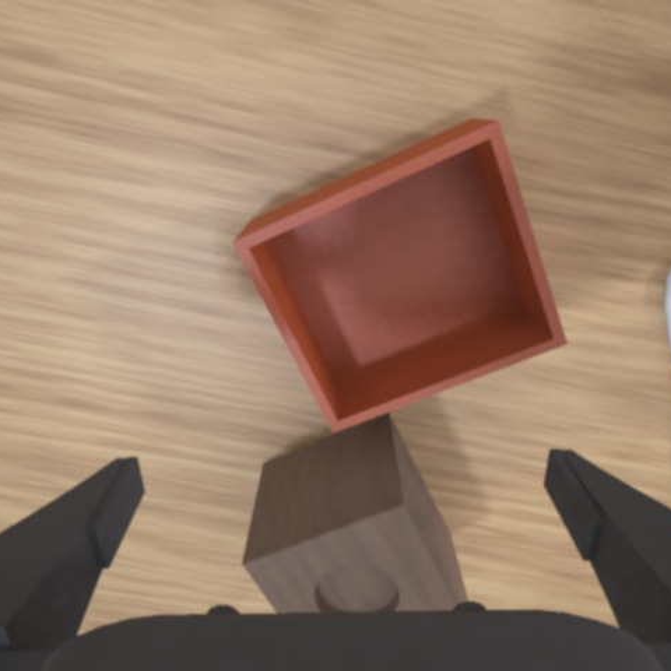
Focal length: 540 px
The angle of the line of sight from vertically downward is 23°.
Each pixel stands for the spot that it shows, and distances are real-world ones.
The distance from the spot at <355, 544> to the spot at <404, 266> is 4 in.
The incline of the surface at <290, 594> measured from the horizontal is 0°.
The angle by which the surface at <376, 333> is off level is 0°.
